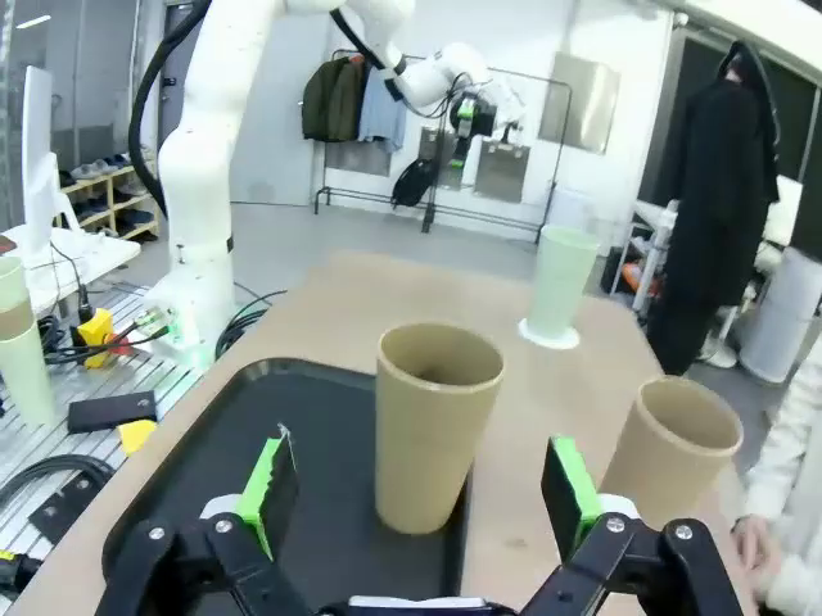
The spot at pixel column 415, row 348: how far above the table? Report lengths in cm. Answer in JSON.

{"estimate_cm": 14.1}

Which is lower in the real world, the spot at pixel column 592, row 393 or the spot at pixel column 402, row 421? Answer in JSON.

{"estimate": "spot at pixel column 592, row 393"}

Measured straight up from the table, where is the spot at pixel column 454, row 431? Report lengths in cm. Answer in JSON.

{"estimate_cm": 12.5}

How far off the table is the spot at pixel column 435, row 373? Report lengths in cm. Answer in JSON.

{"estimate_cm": 11.9}

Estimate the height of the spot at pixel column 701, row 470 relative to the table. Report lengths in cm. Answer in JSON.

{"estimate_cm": 14.0}

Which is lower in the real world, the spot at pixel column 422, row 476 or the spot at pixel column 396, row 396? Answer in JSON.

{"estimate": "spot at pixel column 422, row 476"}

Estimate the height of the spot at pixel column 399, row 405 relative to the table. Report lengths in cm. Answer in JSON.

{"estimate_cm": 13.5}

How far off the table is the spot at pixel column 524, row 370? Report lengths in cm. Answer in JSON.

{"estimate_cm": 0.0}

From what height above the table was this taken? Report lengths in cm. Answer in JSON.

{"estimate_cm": 31.1}

